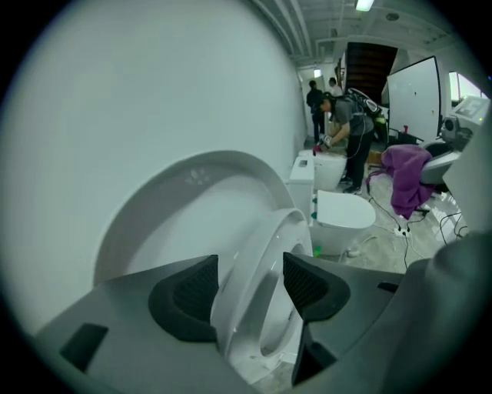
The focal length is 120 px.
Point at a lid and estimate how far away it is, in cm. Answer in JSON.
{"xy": [303, 170], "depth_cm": 65.2}
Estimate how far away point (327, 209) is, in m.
0.741
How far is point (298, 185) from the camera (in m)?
0.595
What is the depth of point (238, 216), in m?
0.198
